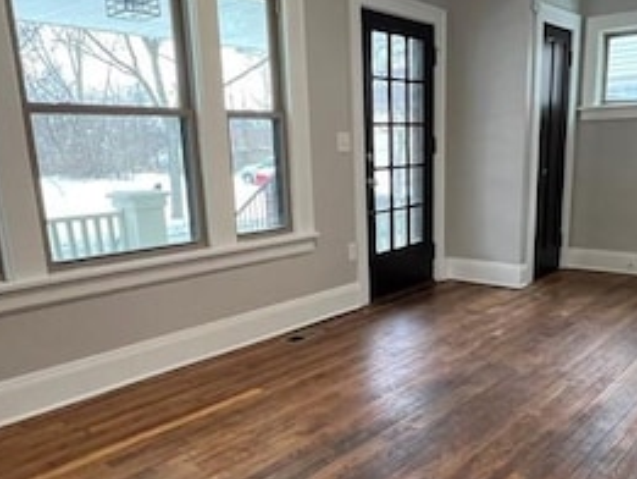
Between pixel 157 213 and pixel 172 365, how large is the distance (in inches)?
32.9

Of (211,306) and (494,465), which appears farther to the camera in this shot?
(211,306)

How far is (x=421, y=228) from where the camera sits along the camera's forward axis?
522 centimetres

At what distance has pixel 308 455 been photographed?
2358 millimetres

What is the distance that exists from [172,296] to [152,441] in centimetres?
101

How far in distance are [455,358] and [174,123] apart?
6.57ft

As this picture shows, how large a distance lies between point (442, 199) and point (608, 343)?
2.14m

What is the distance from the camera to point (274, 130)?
3959 millimetres

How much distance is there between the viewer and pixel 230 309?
373 cm

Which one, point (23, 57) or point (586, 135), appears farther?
point (586, 135)

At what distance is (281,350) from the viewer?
12.0 ft

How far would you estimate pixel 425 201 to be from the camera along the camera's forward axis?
5.22 m

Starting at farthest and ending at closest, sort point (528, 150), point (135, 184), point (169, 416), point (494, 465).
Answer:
point (528, 150) > point (135, 184) > point (169, 416) > point (494, 465)

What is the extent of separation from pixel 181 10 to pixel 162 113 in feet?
1.81

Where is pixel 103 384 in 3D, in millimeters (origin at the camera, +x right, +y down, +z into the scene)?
(-1073, 758, 3150)

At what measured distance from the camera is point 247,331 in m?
3.81

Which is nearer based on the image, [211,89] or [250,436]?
[250,436]

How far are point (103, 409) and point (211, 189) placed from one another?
1.32 metres

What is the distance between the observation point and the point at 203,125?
3480 mm

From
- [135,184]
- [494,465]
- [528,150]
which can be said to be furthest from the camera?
[528,150]

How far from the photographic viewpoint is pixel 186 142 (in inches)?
137

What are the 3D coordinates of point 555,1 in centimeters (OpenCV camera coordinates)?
(193, -188, 499)

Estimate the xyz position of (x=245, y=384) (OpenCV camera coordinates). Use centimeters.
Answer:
(-36, 77, 315)
